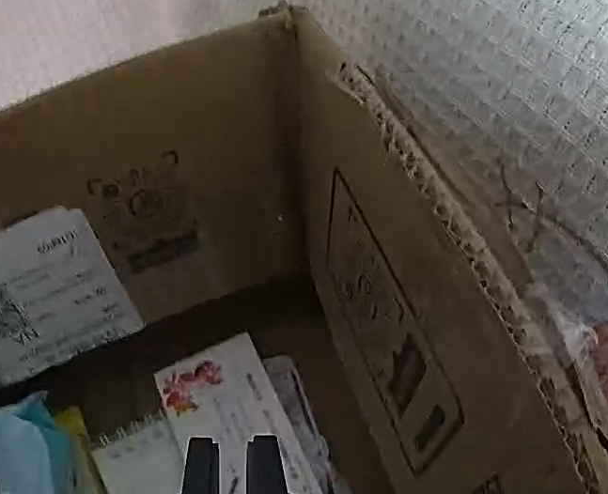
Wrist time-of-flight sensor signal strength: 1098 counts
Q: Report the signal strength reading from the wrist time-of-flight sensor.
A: The wrist time-of-flight sensor's signal strength is 1098 counts.
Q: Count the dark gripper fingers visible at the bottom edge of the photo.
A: There are two dark gripper fingers.
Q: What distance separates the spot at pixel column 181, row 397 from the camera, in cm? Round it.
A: 28
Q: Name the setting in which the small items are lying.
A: Inside an open cardboard box
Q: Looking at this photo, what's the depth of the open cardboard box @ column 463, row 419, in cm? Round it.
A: 15
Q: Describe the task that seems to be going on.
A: The gripper seems to be reaching into a container to pick up or place an item.
